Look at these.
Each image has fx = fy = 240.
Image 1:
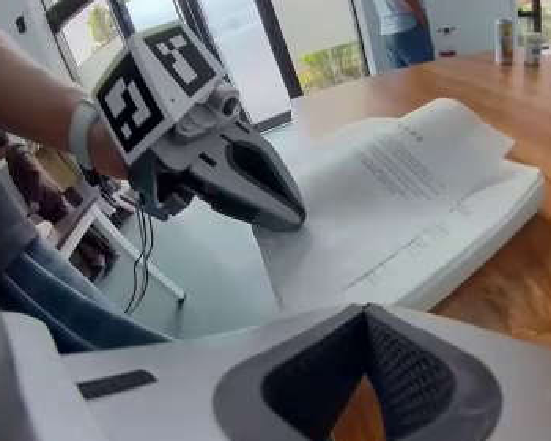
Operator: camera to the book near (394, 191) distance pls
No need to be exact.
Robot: Approx. 0.20 metres
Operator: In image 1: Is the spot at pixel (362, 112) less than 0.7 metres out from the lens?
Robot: Yes
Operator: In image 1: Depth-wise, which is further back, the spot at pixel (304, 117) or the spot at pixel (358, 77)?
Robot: The spot at pixel (358, 77)
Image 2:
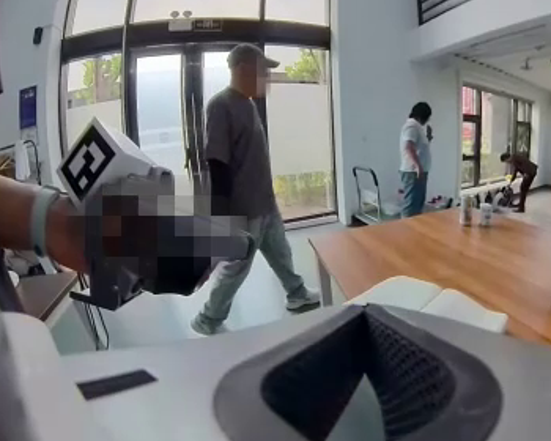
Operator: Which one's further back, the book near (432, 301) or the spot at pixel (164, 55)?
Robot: The spot at pixel (164, 55)
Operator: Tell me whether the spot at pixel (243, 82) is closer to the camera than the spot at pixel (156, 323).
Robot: Yes
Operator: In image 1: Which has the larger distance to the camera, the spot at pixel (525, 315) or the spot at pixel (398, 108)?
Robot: The spot at pixel (398, 108)
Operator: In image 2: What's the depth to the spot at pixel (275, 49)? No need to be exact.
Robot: Approx. 2.77 metres
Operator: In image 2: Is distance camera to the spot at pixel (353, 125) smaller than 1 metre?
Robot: No
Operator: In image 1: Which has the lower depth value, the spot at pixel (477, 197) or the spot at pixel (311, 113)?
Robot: The spot at pixel (477, 197)
